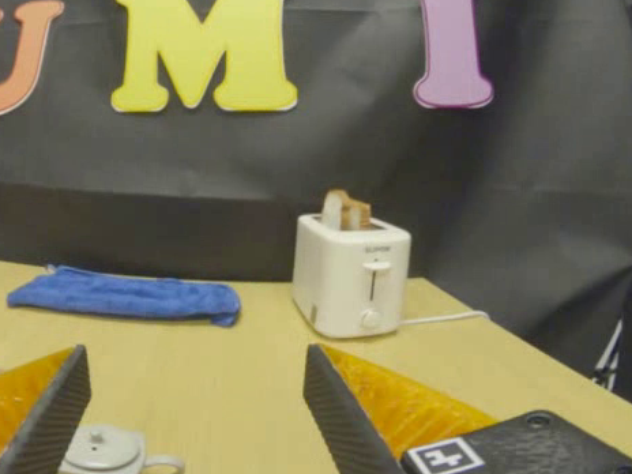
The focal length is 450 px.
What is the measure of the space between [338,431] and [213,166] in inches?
27.07

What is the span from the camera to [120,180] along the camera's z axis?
0.74 m

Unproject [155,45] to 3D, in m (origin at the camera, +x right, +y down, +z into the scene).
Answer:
(-0.293, -0.410, 0.708)

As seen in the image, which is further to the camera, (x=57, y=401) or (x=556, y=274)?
(x=556, y=274)

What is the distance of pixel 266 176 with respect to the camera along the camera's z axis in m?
0.75

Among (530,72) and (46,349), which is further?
(530,72)

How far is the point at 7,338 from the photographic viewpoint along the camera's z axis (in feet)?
1.47

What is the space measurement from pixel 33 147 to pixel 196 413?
2.260 feet

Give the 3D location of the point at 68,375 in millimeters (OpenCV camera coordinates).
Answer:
(-74, 54, 117)

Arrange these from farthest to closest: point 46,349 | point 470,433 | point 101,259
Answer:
point 101,259 > point 46,349 > point 470,433

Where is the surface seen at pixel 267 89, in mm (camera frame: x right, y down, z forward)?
(-79, -293, 723)

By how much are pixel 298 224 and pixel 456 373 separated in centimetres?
37.4

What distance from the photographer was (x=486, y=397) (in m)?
0.43

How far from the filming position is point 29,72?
2.308ft

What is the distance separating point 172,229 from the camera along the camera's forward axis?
0.76 m

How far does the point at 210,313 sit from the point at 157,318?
8.0 cm

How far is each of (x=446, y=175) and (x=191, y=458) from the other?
642 millimetres

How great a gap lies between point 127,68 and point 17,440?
2.674ft

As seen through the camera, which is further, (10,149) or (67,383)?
(10,149)

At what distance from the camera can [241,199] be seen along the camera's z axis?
0.75m

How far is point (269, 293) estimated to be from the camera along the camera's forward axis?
0.77m

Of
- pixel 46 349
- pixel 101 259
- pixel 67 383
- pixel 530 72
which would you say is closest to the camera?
pixel 67 383

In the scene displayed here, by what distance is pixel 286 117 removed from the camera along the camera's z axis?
73.0cm
